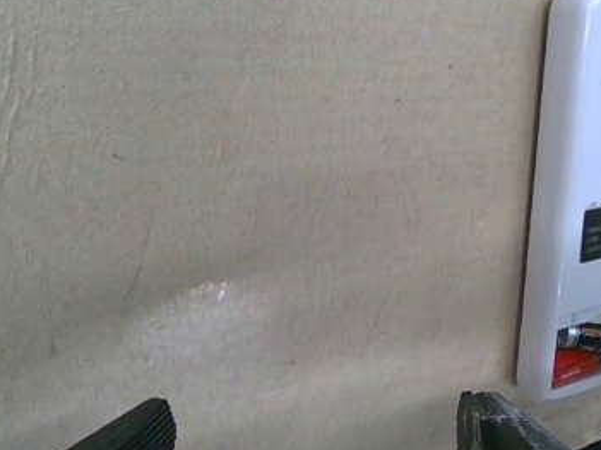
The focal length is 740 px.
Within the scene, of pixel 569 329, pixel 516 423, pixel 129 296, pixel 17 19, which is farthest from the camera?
pixel 569 329

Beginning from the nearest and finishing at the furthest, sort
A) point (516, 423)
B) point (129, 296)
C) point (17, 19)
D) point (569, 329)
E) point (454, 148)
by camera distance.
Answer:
1. point (516, 423)
2. point (17, 19)
3. point (129, 296)
4. point (454, 148)
5. point (569, 329)

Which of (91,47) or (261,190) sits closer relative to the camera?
(91,47)

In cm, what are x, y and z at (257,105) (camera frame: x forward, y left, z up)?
(17.9, 1.0, 2.8)

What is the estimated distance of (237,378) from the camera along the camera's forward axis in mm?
192

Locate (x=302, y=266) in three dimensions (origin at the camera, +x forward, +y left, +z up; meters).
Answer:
(0.194, -0.001, -0.011)

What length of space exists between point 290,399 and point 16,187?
0.295 ft

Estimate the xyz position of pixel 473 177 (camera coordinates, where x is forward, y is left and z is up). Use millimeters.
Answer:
(216, -52, 14)

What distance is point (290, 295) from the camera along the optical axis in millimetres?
194

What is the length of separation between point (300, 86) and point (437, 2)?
0.05 meters

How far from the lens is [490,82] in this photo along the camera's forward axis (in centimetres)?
21.2

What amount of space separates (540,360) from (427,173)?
0.243 ft

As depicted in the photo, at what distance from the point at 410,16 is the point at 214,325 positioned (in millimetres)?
95

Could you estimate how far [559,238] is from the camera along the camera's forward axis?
0.22 meters

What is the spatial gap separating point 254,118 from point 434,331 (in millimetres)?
88

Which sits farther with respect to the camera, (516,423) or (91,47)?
(91,47)

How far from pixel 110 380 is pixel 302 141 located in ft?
0.24

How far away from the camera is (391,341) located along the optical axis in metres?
0.21

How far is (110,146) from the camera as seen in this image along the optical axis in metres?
0.17

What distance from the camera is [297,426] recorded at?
0.20m

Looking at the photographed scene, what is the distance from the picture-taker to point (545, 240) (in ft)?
0.72

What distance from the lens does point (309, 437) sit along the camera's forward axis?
0.679 feet
